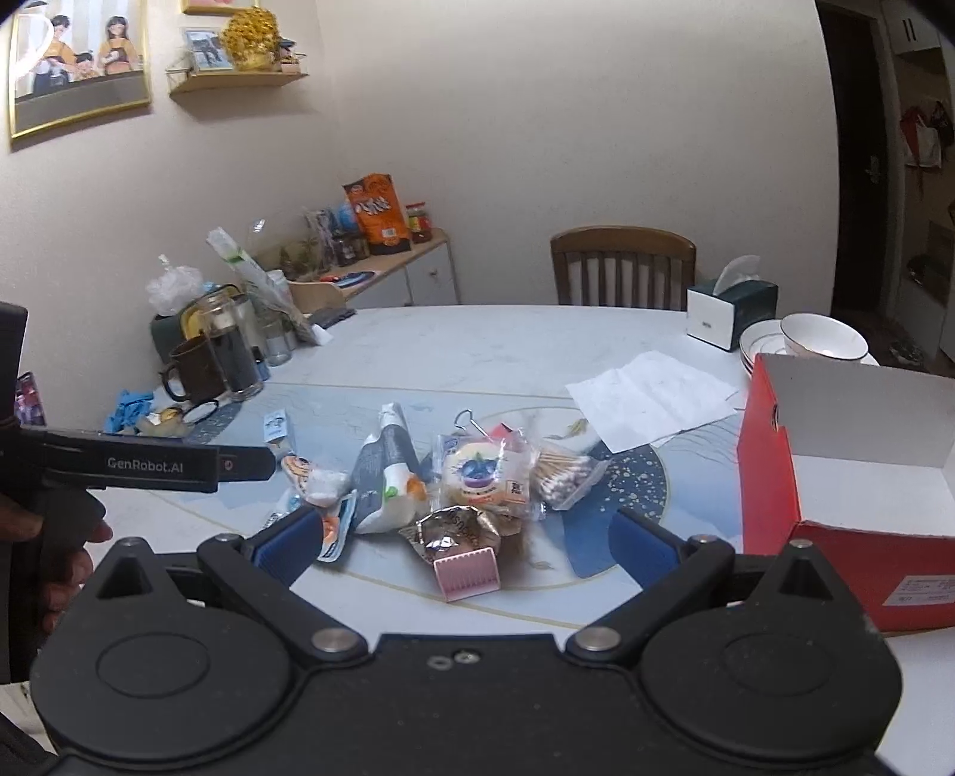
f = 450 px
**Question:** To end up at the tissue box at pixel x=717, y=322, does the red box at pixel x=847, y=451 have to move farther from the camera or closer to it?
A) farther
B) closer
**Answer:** A

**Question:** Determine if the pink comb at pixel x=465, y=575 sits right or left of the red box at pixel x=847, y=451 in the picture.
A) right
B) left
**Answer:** B

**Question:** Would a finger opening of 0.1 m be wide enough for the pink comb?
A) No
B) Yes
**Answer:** B

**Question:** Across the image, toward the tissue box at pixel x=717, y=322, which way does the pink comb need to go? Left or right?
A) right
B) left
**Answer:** A

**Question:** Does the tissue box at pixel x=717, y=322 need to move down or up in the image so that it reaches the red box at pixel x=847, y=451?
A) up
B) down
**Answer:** B

